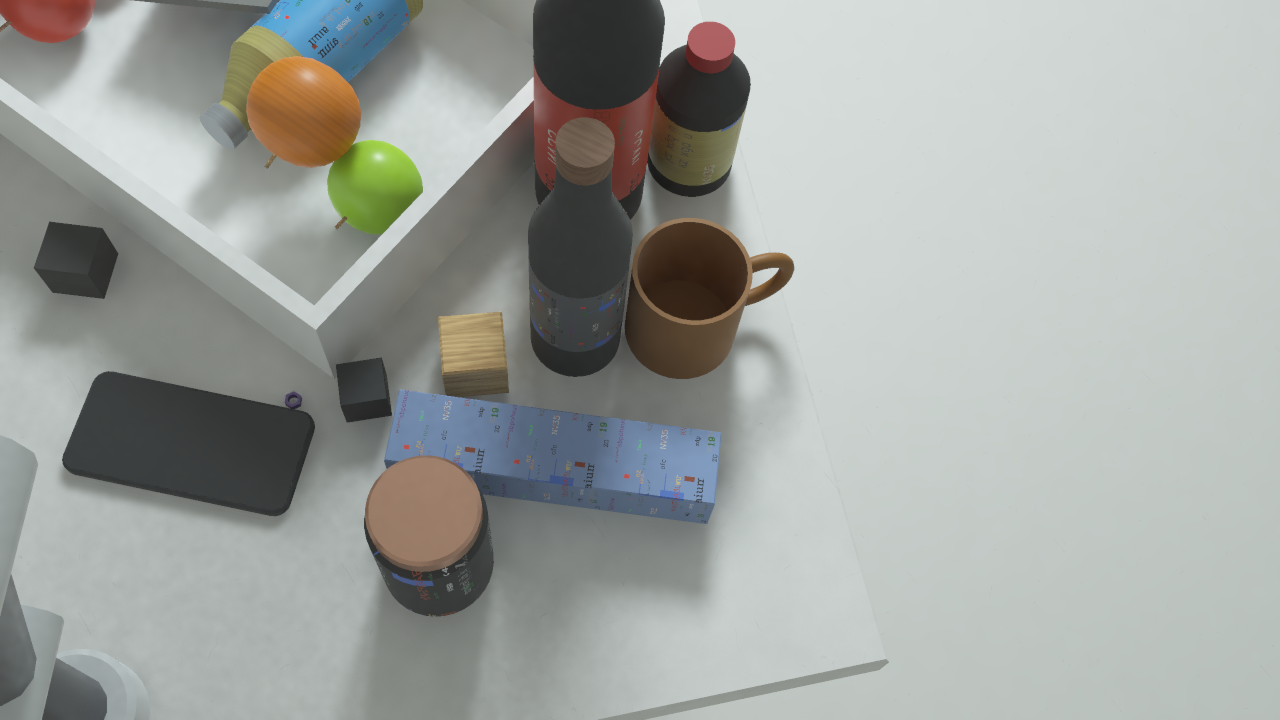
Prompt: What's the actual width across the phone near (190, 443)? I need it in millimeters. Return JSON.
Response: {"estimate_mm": 69}

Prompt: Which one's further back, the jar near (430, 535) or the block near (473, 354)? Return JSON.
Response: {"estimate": "block"}

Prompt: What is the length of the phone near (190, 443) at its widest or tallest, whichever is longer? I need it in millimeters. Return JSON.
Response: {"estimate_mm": 145}

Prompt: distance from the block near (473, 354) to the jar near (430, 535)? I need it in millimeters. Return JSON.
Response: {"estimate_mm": 157}

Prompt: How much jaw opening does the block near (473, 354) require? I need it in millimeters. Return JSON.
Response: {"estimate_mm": 40}

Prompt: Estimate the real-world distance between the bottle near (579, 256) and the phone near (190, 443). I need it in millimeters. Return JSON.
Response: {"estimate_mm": 286}

